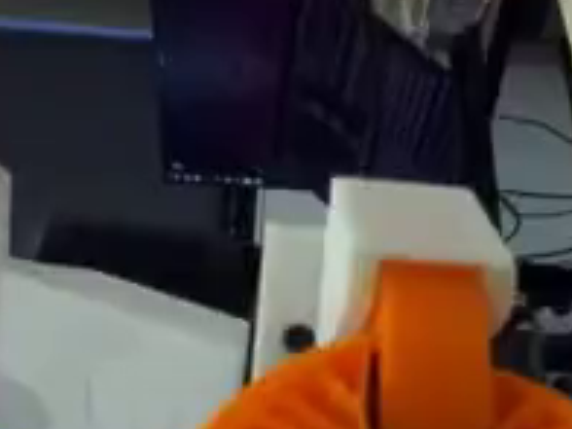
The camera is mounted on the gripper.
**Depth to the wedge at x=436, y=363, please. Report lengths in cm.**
Roughly 17.2 centimetres.

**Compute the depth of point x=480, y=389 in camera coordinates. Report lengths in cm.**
Roughly 17.0 centimetres from the viewpoint.

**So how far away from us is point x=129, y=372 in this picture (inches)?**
Close to 11.9 inches.

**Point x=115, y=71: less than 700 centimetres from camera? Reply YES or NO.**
YES

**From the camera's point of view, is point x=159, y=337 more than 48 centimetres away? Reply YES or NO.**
NO

